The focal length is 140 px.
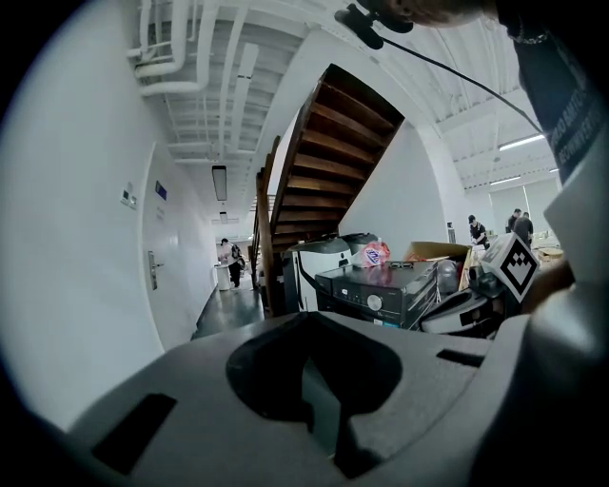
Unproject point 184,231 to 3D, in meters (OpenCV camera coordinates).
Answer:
(-1.896, -0.172, 1.857)

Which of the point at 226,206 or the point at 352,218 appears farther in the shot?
the point at 226,206

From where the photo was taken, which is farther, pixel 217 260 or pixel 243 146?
pixel 217 260

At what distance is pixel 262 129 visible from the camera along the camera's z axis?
132.6 cm

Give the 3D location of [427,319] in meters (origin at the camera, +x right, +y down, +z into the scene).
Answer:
(0.189, 0.119, 0.167)

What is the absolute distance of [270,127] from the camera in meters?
1.31

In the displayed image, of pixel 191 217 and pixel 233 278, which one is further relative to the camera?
pixel 233 278

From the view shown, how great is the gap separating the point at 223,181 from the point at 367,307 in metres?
2.54

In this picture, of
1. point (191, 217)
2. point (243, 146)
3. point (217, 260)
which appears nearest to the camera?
point (243, 146)

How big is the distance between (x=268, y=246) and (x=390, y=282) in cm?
188.1

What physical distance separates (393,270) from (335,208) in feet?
5.79

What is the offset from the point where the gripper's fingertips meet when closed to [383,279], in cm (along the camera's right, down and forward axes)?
(34.7, 11.5, 49.5)

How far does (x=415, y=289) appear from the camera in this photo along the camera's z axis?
49.6 cm

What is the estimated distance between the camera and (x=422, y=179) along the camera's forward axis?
137.9 cm

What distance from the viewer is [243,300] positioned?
3.07 metres

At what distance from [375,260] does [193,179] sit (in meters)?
3.15

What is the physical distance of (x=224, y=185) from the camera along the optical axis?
85.73 inches

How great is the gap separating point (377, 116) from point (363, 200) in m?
1.18

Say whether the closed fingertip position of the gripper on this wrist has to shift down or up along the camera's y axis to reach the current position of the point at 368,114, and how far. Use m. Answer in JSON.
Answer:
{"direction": "up", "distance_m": 1.483}

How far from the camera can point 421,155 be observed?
1314mm

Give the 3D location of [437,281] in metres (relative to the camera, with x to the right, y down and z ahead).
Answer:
(0.801, 0.235, 0.681)

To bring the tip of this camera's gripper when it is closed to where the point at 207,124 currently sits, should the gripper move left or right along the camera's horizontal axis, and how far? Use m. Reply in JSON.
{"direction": "left", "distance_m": 1.127}

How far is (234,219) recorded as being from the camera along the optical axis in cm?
405.4

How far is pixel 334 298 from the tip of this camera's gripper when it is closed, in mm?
709

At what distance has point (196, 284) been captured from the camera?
2207 mm

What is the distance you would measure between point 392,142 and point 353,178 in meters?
0.75

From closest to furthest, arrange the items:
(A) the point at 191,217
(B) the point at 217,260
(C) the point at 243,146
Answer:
(C) the point at 243,146 < (A) the point at 191,217 < (B) the point at 217,260
